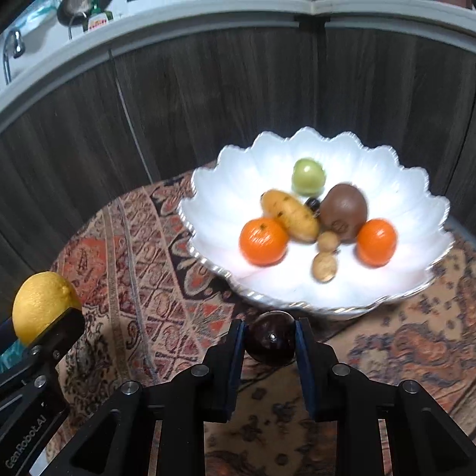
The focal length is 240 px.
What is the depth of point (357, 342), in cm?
18.9
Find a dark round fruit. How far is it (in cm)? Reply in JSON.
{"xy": [271, 339], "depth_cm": 11.0}
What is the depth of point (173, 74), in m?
0.308
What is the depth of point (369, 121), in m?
0.401
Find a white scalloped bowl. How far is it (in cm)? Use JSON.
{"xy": [227, 191], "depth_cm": 28.5}
